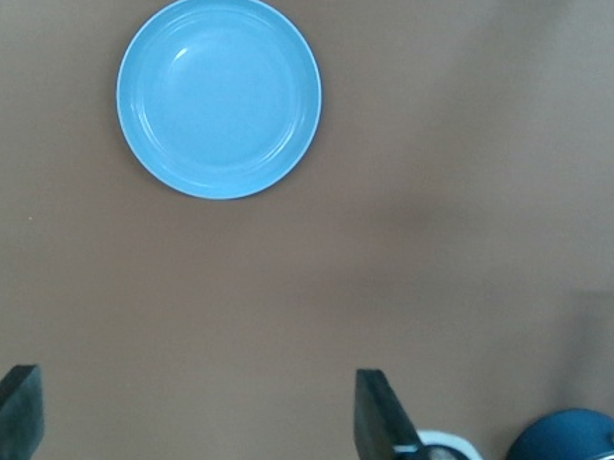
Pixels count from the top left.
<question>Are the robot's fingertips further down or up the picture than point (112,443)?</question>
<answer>up</answer>
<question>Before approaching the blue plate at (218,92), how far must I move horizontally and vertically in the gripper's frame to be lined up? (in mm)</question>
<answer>left by 6 mm, up by 111 mm</answer>
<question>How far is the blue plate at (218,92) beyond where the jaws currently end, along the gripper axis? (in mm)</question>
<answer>385 mm</answer>
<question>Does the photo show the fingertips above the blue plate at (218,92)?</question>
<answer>no</answer>
